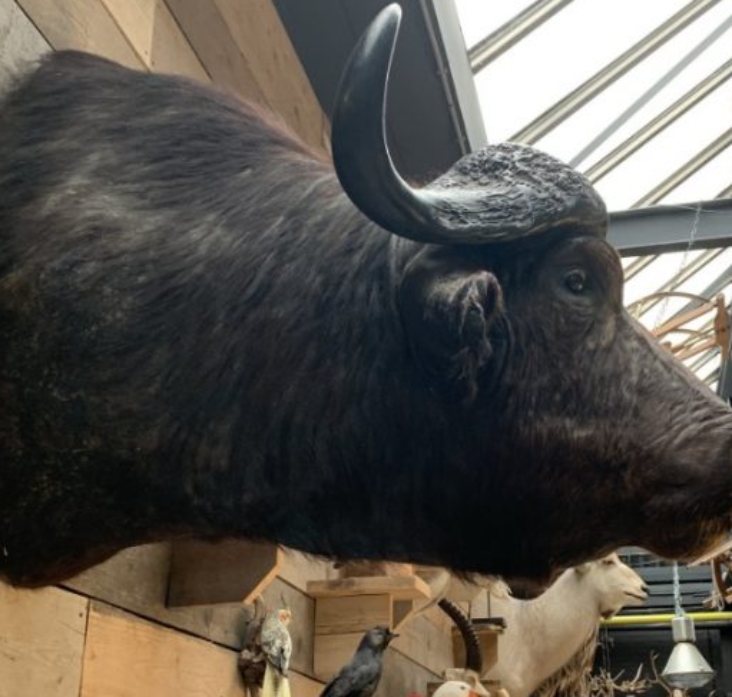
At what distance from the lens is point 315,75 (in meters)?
2.78

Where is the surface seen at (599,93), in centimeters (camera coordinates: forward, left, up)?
(465, -104, 113)

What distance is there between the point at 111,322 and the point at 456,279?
392mm

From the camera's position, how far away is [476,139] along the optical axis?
3195 millimetres

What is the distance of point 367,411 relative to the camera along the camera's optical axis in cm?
114

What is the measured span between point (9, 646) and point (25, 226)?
1.63 ft

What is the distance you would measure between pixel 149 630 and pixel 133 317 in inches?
26.1

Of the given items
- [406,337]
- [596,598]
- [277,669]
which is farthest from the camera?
[596,598]

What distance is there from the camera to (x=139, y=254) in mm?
1213

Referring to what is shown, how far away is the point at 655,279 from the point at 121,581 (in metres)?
6.63

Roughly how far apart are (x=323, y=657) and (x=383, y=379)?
1608mm

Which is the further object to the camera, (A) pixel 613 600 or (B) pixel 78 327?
(A) pixel 613 600

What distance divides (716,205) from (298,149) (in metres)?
3.25

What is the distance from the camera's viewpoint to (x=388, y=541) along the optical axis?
1.18m

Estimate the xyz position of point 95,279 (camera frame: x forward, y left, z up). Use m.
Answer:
(1.19, 0.31, 0.08)

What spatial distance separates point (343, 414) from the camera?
1.14 metres

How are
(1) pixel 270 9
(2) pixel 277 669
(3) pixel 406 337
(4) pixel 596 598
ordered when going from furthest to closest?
(4) pixel 596 598
(1) pixel 270 9
(2) pixel 277 669
(3) pixel 406 337

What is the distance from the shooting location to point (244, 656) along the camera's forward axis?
6.58 feet

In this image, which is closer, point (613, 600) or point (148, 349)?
point (148, 349)

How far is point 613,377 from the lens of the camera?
45.2 inches

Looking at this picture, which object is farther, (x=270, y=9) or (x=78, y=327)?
(x=270, y=9)

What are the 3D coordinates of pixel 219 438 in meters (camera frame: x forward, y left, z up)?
(1.15, 0.16, -0.10)

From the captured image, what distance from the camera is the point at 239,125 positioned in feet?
4.76
